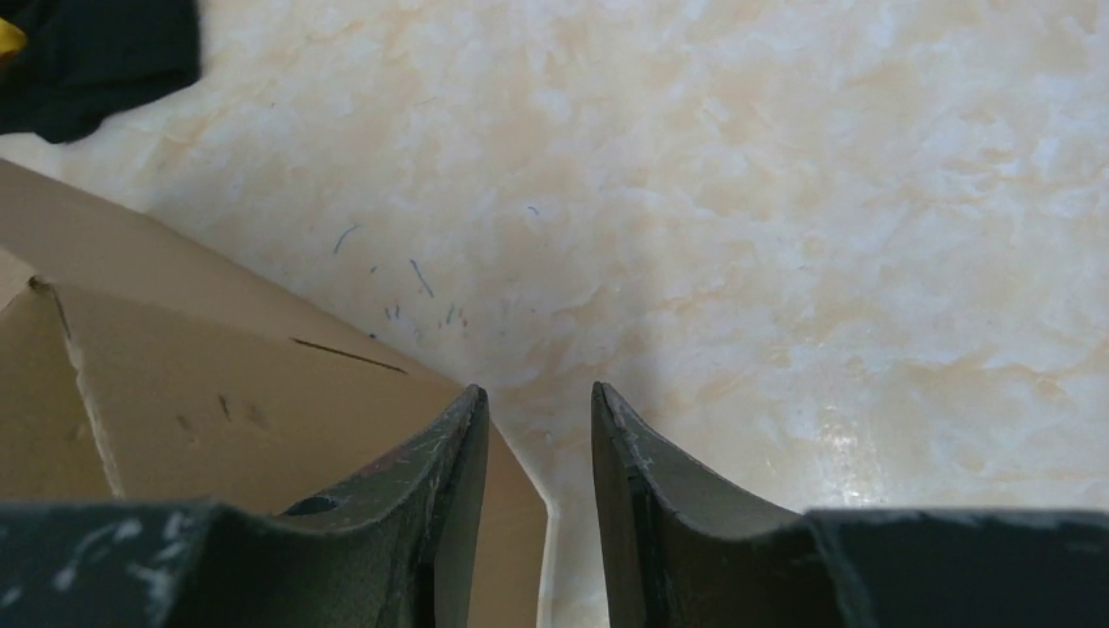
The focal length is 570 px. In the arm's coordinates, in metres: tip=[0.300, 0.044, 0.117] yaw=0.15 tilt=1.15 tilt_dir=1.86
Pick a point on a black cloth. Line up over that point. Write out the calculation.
Black cloth: pixel (109, 55)
Where the gripper would land: (613, 425)
Offset right in the image ≈ -0.330 m
Offset up in the image ≈ 0.246 m
Image right, in the arm's axes = (cos(yaw), sin(yaw)) = (cos(0.15), sin(0.15)) = (0.989, 0.149)
Image up, in the arm's axes = (-sin(yaw), cos(yaw)) = (-0.149, 0.989)
Move = offset right × image right + offset up × image up = -0.330 × (0.989, 0.149) + 0.246 × (-0.149, 0.989) = (-0.363, 0.194) m
Goal = tip + move = (0.300, 0.044) + (-0.363, 0.194) = (-0.063, 0.238) m
Distance to move = √((-0.363)² + 0.194²) = 0.412 m
Lined up to begin with (within 0.02 m)? 0.412 ≥ 0.02, so no
